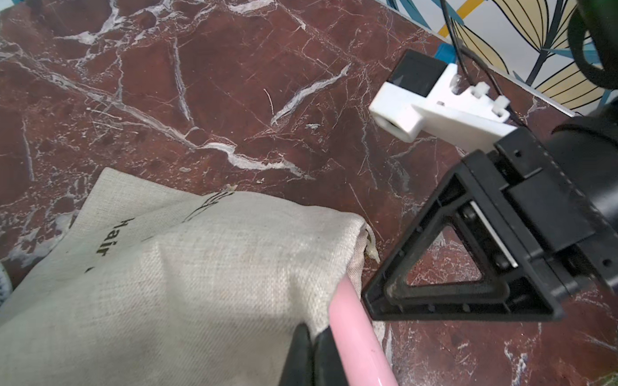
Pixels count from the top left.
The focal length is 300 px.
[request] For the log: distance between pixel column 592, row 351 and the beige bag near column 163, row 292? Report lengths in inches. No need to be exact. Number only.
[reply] 14
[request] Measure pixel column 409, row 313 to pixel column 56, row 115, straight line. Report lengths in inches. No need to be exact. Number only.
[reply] 14
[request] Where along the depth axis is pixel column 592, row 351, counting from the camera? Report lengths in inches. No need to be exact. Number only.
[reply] 10
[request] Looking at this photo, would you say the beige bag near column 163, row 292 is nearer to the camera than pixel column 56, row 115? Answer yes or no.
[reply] Yes.
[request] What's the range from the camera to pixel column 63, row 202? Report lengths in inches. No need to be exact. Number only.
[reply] 10
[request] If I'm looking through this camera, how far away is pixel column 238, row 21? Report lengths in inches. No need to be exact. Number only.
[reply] 14
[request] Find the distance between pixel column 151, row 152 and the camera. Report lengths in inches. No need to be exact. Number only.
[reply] 11
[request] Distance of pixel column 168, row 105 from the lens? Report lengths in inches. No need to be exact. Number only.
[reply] 12
